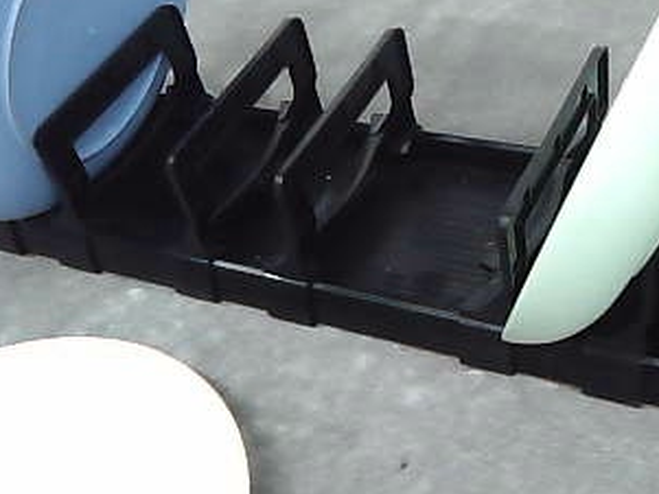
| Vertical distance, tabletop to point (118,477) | 0.0 cm |
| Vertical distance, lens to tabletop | 30.1 cm |
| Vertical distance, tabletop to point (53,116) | 7.4 cm |
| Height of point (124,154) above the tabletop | 2.6 cm |
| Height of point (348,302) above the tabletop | 1.6 cm |
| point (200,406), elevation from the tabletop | 1.8 cm |
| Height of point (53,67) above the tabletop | 9.3 cm |
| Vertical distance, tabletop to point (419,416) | 0.0 cm |
